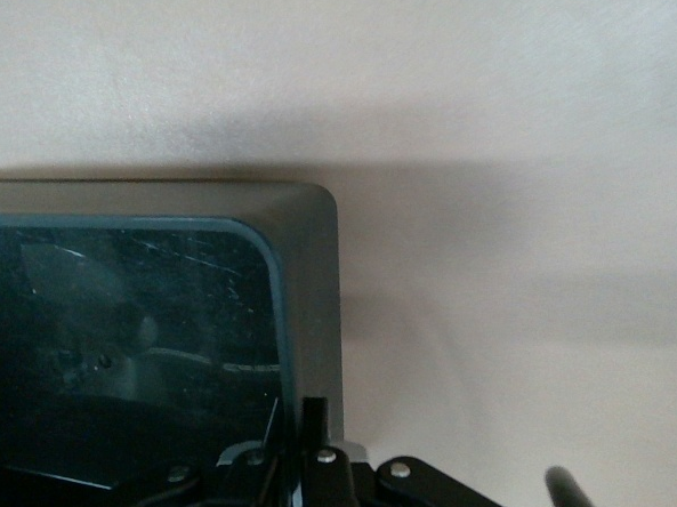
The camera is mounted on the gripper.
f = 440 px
[request] Which is more close to camera, the box at 311,284 or pixel 225,331?
[reply] The box at 311,284
[request] How far away does pixel 508,238 sit from the point where this was shot? [m] Roughly is fine.
[reply] 0.23 m
[request] Which of the two, pixel 153,204 or pixel 168,183, is further from the camera?
[reply] Pixel 168,183
[request] How far into the scene is pixel 549,125, counting from the camera? [m] Roughly is fine.
[reply] 0.21 m
[request] is pixel 329,114 closer than 0.31 m to the camera
Return a boolean.
[reply] True
[request] What's the depth of pixel 218,400 in this frame? [m] Roughly is fine.
[reply] 0.25 m
